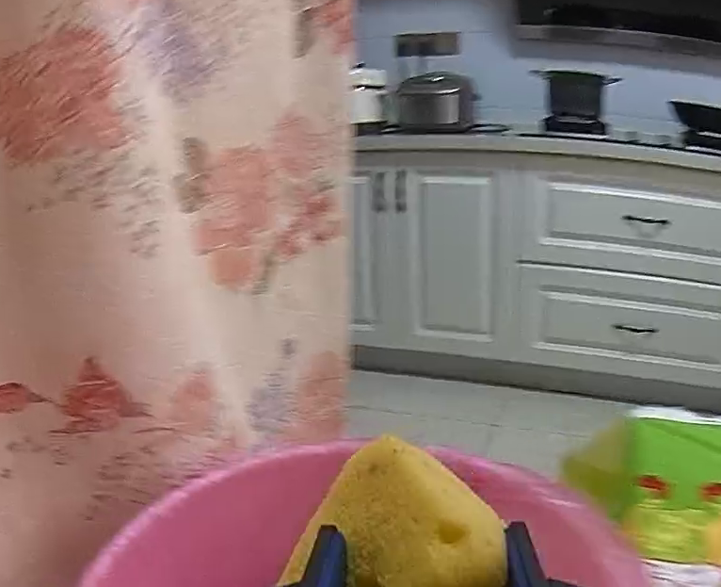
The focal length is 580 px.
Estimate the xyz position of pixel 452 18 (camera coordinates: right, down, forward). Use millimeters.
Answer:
(318, -1072, 2045)

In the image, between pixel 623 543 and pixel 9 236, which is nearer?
pixel 623 543

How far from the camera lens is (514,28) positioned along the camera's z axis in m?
1.961

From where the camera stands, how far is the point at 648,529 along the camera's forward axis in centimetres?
31.5

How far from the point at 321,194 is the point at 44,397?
33.3 centimetres

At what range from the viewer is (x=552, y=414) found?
5.405 feet

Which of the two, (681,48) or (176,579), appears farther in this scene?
(681,48)

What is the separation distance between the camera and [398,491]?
0.114 metres

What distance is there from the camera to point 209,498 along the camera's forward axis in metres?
0.281

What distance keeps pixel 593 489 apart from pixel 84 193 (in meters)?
0.491

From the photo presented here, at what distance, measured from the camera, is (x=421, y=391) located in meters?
1.837

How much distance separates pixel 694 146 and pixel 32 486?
1.834m

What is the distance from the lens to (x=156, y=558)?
25.3 cm

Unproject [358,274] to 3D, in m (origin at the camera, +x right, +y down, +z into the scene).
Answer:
(-0.008, -0.062, 1.886)

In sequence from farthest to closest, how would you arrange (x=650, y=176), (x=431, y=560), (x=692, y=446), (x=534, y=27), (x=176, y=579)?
(x=534, y=27) → (x=650, y=176) → (x=692, y=446) → (x=176, y=579) → (x=431, y=560)

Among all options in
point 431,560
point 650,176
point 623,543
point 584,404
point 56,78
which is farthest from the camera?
point 584,404

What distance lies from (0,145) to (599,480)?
531 millimetres

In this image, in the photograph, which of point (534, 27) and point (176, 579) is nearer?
point (176, 579)

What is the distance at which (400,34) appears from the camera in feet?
7.038

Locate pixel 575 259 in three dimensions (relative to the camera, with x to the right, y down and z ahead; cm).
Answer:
(61.3, -11.2, 159.7)

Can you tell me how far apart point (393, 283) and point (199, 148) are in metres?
1.487

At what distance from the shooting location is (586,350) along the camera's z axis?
5.426 ft

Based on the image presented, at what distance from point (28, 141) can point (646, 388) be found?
175.3 cm
